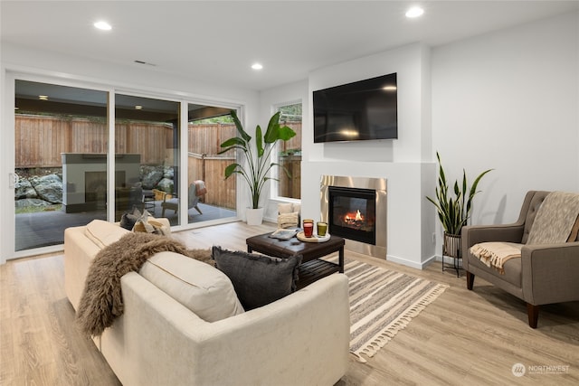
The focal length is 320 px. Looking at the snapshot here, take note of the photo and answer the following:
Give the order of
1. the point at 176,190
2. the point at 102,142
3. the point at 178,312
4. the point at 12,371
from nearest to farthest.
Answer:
1. the point at 178,312
2. the point at 12,371
3. the point at 102,142
4. the point at 176,190

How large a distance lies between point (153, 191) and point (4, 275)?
2147mm

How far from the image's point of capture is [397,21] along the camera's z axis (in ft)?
10.1

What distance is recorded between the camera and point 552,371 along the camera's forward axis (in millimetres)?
1821

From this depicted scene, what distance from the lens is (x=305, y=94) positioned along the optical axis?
5.34 metres

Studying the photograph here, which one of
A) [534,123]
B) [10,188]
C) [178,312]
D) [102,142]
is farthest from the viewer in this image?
[102,142]

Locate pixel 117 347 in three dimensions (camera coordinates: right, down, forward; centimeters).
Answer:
(-84, 76, 156)

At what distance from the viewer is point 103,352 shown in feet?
5.79

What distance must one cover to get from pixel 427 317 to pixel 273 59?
11.6ft

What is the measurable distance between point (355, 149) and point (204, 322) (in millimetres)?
3567

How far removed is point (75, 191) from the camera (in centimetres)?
434

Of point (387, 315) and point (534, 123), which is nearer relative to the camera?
point (387, 315)

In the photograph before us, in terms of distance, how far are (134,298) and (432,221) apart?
3.41 m

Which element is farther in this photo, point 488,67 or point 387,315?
point 488,67

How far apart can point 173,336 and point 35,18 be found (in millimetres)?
3535

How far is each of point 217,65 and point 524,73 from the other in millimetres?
3691

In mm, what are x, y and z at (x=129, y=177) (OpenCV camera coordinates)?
(-2407, -232, 4801)

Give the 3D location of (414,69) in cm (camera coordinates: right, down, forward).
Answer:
(142, -141, 362)

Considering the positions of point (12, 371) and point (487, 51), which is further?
point (487, 51)

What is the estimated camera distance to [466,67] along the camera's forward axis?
353cm

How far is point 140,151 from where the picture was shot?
16.0ft

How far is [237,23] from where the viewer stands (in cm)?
317

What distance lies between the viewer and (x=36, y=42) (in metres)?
3.62
